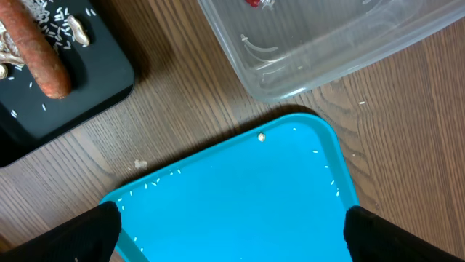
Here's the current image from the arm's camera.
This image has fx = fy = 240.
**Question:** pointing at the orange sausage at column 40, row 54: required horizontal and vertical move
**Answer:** Left: 6.9 inches, up: 1.7 inches.

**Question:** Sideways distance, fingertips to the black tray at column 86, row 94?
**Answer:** Left: 6.1 inches.

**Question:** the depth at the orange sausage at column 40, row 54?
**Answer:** Around 8.4 inches.

